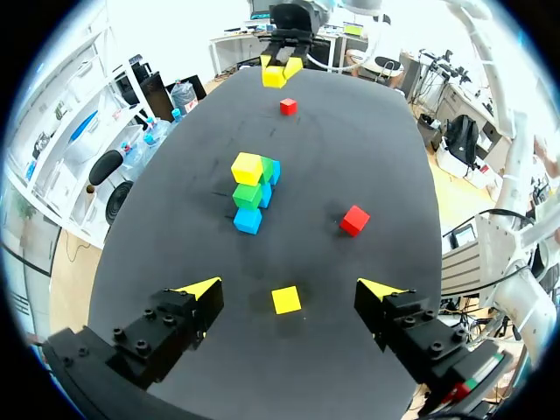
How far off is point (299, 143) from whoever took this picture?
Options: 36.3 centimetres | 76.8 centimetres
36.3 centimetres

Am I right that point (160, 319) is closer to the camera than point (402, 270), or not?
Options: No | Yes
Yes

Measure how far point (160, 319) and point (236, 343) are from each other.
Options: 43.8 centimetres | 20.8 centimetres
20.8 centimetres

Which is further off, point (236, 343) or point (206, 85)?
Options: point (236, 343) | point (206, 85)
point (206, 85)

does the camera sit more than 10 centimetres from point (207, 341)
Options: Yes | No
Yes

